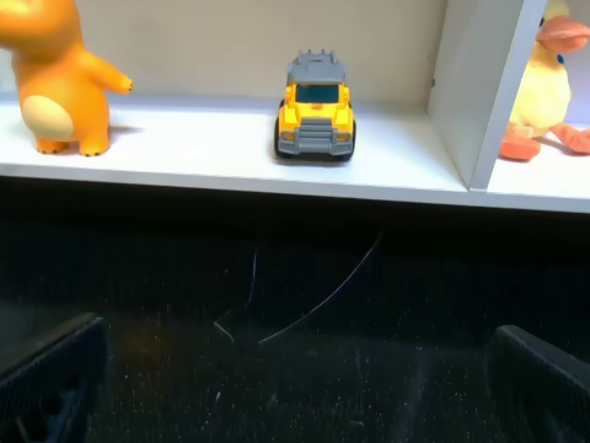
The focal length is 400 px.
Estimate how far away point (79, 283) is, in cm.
33.8
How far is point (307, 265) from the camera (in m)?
0.357
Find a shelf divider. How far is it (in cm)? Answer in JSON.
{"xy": [487, 85], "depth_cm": 26.2}
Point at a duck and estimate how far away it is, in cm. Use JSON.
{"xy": [551, 80], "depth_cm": 31.9}
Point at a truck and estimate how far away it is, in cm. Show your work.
Position in the image: (315, 110)
Endpoints: (281, 102), (352, 107)
Apparent size = √((352 - 281)² + (107 - 102)²) = 71 px
True size ≈ 5.4 cm
Depth = focal length · true size / apparent size = 400 · 5.4 / 71 = 30.4 cm
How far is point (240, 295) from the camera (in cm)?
32.5
